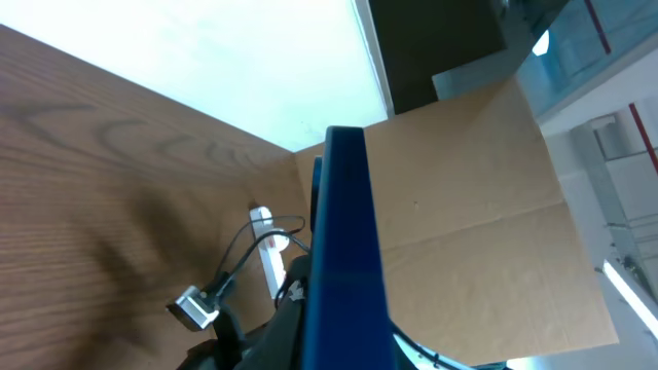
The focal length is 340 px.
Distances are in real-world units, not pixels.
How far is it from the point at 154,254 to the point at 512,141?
989 millimetres

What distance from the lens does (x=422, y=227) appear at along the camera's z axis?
3.488 ft

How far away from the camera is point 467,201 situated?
3.388ft

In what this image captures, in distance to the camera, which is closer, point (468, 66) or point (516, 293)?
point (516, 293)

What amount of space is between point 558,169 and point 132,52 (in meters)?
3.655

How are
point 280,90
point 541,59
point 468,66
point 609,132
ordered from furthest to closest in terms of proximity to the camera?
point 541,59 → point 609,132 → point 468,66 → point 280,90

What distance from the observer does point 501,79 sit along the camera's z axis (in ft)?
3.355

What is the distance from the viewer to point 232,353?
12.71 inches

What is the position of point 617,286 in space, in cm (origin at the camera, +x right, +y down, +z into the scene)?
(247.6, 87.5, 286.5)

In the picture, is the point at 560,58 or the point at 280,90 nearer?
the point at 280,90

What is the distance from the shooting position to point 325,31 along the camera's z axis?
539mm

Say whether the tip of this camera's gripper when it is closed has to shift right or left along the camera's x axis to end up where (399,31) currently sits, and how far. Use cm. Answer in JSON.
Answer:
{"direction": "right", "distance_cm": 18.9}

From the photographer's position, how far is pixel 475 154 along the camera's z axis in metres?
1.032

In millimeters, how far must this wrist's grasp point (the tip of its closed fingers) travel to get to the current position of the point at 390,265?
1032

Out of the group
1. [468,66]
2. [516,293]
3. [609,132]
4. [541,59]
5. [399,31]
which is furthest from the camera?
[541,59]

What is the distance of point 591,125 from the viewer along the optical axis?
2894mm

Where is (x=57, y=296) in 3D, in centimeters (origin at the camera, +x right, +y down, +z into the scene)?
(-27.1, 11.0, 32.6)

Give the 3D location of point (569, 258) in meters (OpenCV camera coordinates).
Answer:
(0.684, 0.211, 0.954)

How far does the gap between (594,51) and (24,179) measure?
355.7 cm

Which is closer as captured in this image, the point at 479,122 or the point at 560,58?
the point at 479,122

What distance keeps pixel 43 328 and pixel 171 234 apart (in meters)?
0.205

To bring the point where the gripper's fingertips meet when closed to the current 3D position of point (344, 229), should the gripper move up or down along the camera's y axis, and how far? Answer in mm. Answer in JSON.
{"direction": "up", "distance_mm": 23}

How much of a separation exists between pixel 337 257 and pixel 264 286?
0.699 metres

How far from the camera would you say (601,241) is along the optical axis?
3.047 m

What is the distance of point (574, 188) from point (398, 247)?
114.92 inches

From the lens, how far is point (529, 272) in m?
0.978

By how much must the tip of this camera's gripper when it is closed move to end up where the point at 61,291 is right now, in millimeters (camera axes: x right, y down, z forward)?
(-271, 73, 236)
